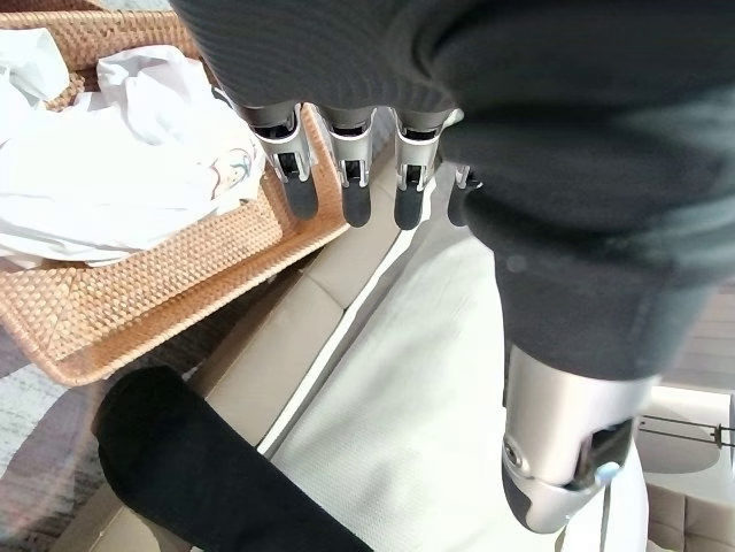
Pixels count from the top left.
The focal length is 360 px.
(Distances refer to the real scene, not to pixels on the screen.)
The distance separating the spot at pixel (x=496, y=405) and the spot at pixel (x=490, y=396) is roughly 1.6 cm.
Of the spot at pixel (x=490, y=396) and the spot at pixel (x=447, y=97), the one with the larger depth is the spot at pixel (x=490, y=396).
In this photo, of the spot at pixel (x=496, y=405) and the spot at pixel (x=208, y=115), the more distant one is the spot at pixel (x=496, y=405).
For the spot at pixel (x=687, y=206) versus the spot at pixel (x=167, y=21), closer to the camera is the spot at pixel (x=687, y=206).
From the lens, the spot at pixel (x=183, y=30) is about 38.0 cm away.
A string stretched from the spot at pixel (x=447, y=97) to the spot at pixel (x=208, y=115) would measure 42.0 cm.
